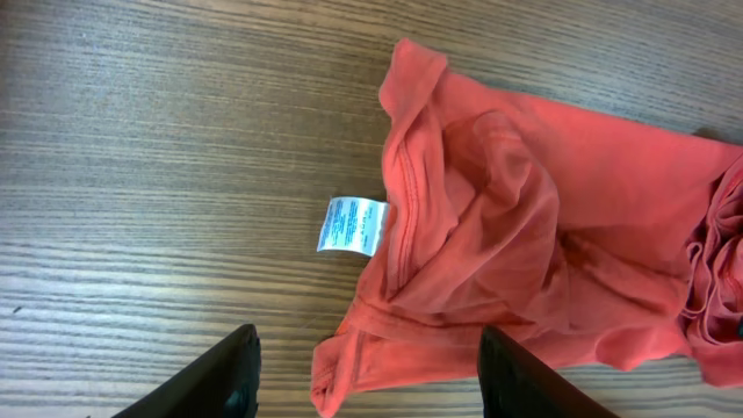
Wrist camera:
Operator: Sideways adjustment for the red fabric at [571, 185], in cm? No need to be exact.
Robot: right by 13
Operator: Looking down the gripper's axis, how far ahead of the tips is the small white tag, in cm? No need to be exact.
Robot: 13
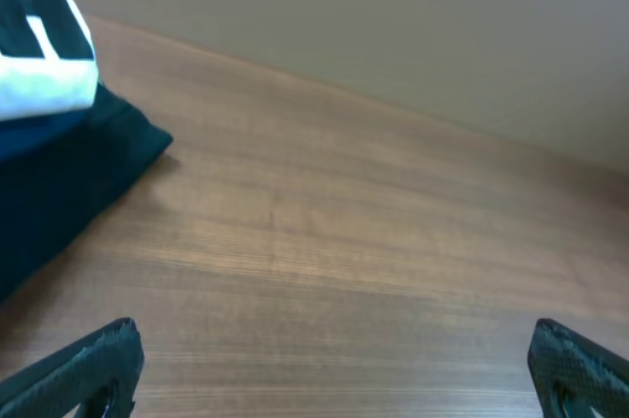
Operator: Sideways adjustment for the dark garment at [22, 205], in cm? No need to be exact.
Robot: left by 18
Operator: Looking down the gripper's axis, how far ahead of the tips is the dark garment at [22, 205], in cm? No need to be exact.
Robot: 13
